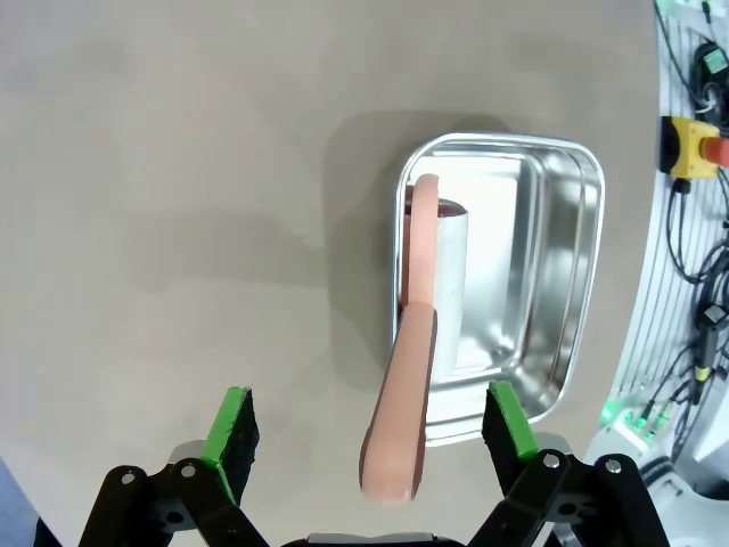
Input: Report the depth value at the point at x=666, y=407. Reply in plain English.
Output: Measured from the camera, the point at x=666, y=407 is 0.540 metres away.
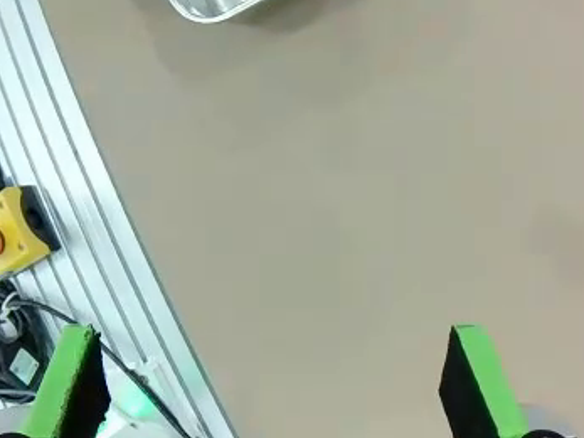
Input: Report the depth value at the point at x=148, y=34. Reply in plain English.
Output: Measured from the camera, the point at x=148, y=34 is 0.411 metres away.
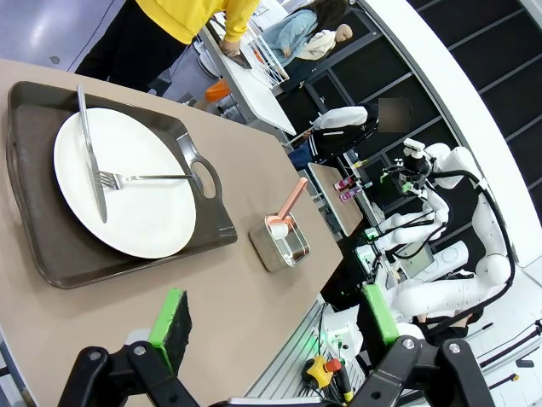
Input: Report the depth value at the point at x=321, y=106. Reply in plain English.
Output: Measured from the camera, the point at x=321, y=106 is 4.345 metres away.
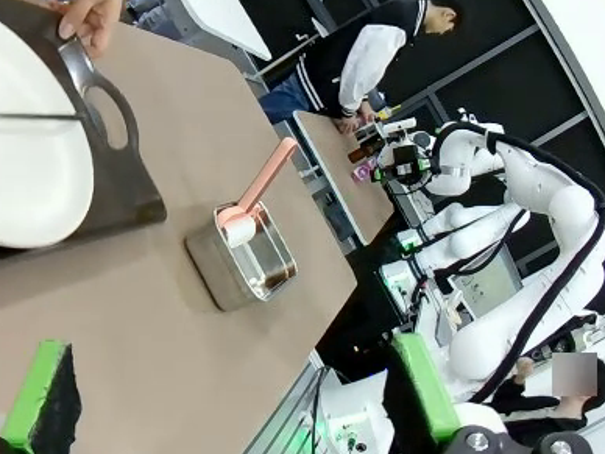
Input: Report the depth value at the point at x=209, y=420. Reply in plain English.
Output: Measured from the camera, the point at x=209, y=420 is 0.538 metres away.
